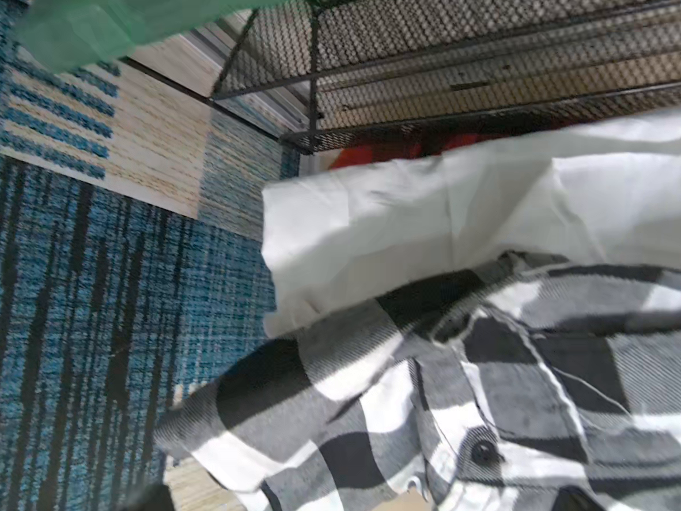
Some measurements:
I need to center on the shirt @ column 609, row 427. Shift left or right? Right.
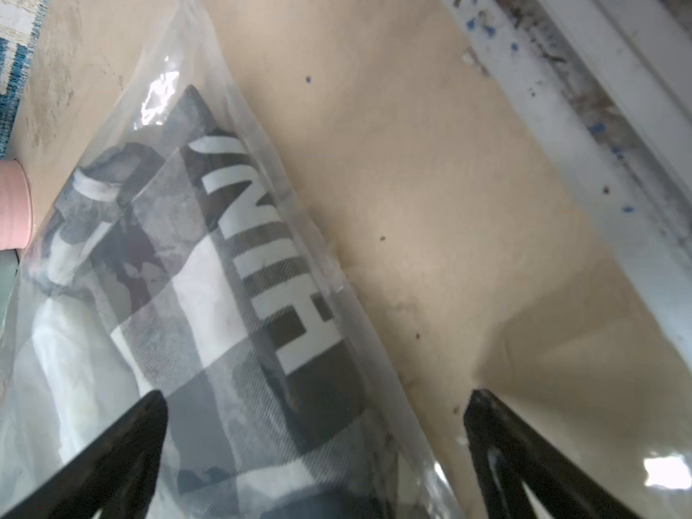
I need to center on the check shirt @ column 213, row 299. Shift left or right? Left.
